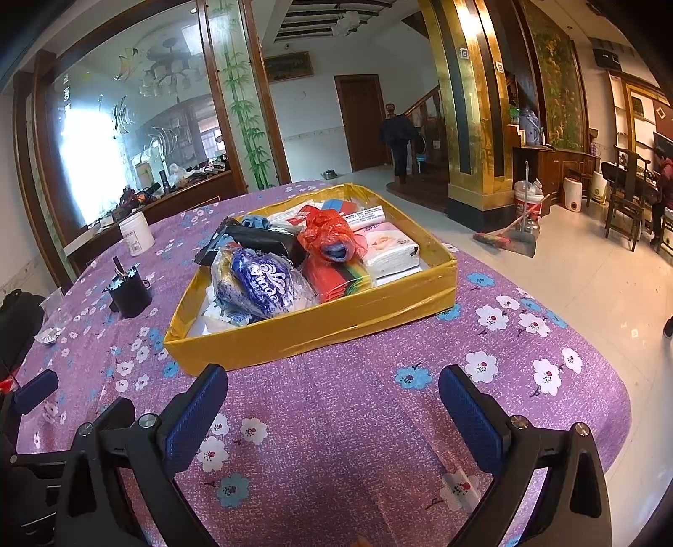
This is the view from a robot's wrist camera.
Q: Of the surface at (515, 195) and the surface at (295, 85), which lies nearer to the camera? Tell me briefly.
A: The surface at (515, 195), I think.
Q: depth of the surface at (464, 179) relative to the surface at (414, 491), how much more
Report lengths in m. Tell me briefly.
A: Looks like 1.731 m.
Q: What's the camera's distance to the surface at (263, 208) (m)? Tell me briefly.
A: About 0.427 m.
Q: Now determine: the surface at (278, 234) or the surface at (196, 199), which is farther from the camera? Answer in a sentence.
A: The surface at (196, 199) is more distant.
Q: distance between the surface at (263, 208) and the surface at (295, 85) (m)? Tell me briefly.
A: Around 4.699 m.
